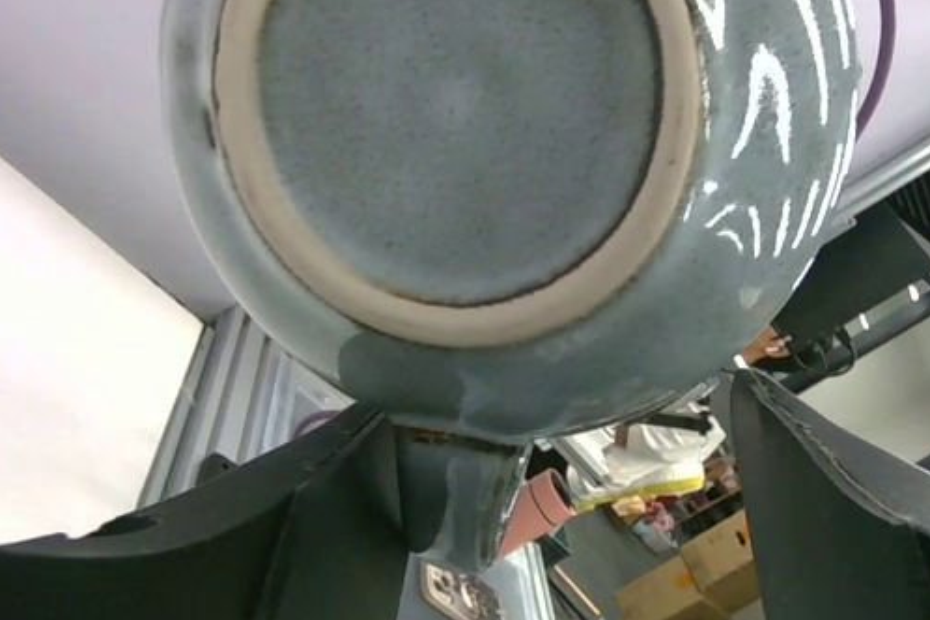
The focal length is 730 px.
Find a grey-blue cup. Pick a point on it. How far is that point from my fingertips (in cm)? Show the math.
Where the fingertips would meet: at (578, 388), depth ≈ 14.9 cm
Grey-blue cup: at (512, 105), depth ≈ 7.6 cm
Forward = object depth − fingertip depth = 7.6 − 14.9 = -7.3 cm
Right of the fingertips ≈ -0.7 cm
Down from the fingertips ≈ -3.9 cm
Distance = √(forward² + right² + down²) = √((-7.3)² + (-0.7)² + (-3.9)²) = 8.3 cm
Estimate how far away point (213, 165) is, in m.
0.09
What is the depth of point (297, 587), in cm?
7.9
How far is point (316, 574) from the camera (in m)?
0.08
